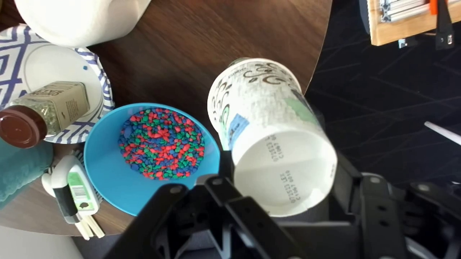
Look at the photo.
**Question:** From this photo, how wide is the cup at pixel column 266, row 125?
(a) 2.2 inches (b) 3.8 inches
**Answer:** a

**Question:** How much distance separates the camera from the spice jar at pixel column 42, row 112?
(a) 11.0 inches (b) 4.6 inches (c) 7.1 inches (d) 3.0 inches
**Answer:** a

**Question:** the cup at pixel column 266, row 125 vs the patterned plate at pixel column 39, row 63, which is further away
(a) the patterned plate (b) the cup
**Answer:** a

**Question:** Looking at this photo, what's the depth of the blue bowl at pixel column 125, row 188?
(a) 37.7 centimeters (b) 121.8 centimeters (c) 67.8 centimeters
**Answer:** a

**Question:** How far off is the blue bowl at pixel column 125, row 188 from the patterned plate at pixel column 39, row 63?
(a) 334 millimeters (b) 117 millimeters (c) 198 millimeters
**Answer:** c

